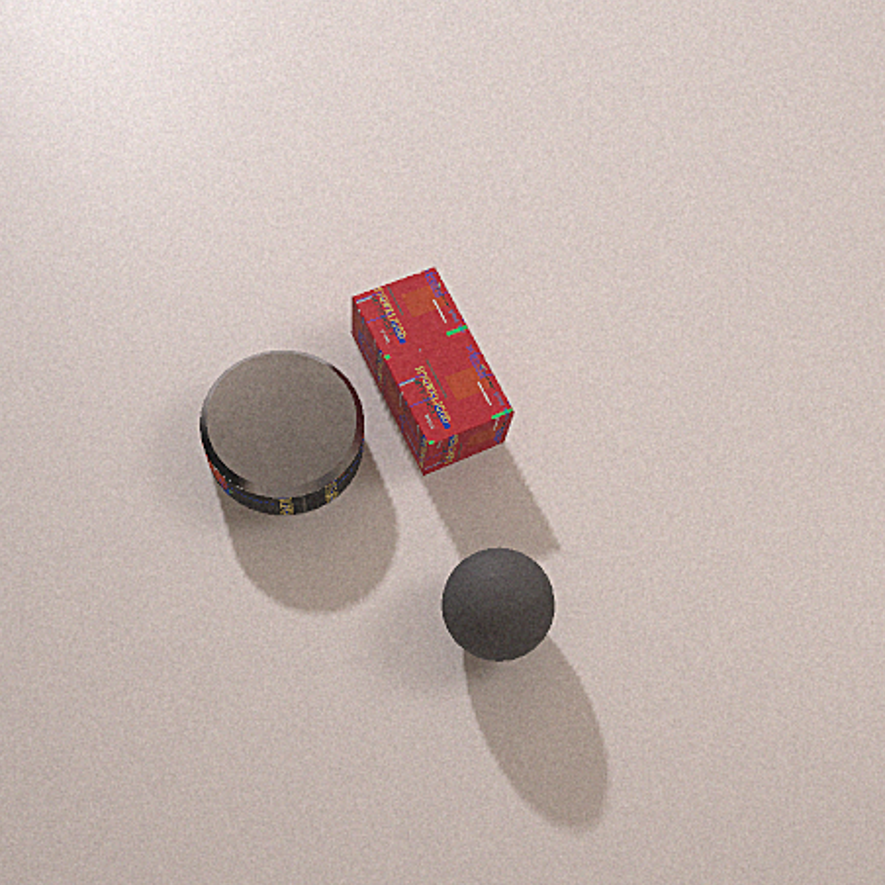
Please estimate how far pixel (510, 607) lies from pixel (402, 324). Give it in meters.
0.17 m
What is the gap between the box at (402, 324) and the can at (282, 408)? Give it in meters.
0.02 m
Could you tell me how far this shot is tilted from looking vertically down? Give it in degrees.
25°
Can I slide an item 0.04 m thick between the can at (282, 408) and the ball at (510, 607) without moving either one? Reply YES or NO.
YES
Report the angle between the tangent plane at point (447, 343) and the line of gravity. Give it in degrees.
90°
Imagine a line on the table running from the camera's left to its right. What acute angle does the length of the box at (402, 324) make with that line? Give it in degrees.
64°
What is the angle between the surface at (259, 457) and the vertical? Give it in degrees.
90°
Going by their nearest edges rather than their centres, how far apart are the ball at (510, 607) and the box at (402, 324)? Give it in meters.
0.06 m
